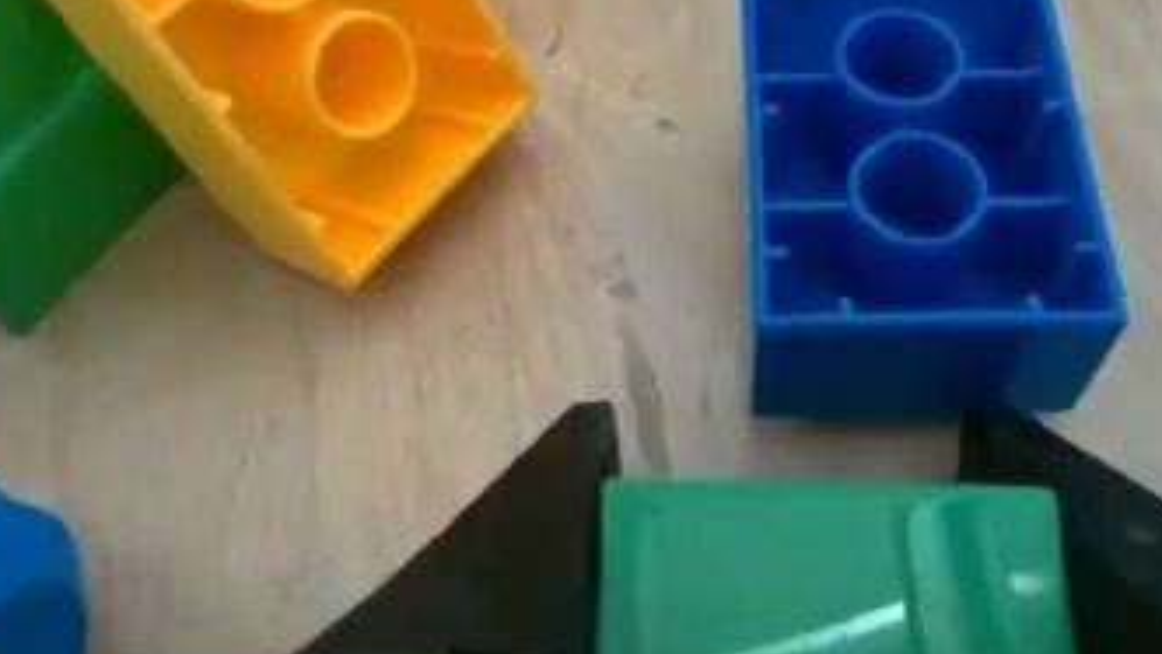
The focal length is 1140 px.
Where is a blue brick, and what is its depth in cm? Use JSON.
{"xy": [932, 253], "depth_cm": 10.0}
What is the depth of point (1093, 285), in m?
0.10
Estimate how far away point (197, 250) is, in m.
0.13
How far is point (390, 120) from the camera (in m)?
0.12
